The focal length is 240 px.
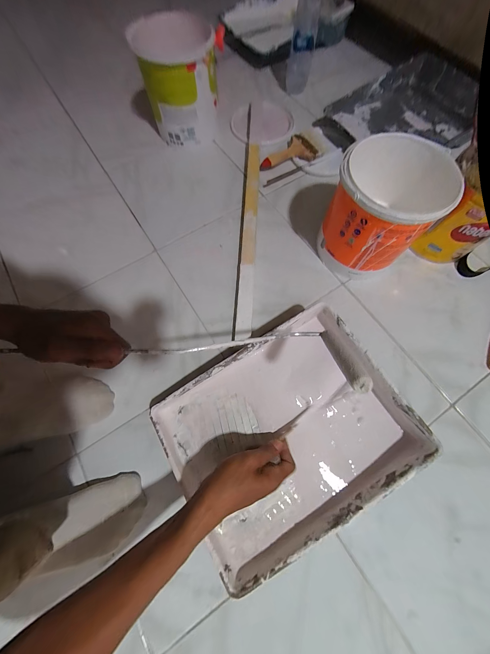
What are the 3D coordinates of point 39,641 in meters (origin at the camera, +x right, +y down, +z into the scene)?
(-0.193, 0.296, 0.224)

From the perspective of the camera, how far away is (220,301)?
0.518 m

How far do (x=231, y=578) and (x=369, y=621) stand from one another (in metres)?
0.211

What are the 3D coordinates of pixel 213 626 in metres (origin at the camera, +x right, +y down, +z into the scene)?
(-0.046, 0.436, 0.347)

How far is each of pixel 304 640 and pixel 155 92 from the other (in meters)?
1.108

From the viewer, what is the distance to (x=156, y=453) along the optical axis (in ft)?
1.342

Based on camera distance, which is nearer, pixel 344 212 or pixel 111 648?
pixel 111 648

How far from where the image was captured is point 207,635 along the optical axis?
0.342 m

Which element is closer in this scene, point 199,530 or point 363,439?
point 199,530

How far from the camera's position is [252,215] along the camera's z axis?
54.3cm

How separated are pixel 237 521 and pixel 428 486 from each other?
1.073 ft

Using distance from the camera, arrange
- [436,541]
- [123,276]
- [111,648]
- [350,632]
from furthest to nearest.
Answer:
1. [123,276]
2. [436,541]
3. [350,632]
4. [111,648]

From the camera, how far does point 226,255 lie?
552mm

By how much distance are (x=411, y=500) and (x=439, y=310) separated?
1.211 ft

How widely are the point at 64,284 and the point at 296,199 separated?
59.3cm

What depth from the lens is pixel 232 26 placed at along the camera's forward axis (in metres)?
0.856

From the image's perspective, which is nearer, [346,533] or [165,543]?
[165,543]

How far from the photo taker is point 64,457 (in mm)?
414

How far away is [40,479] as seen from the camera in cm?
39.5

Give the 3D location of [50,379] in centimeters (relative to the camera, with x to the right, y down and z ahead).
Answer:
(-36.6, 9.9, 44.7)

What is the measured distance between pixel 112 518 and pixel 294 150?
0.882 meters

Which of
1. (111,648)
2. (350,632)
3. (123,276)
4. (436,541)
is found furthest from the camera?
(123,276)

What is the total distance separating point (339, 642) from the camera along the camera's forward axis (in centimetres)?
33.7
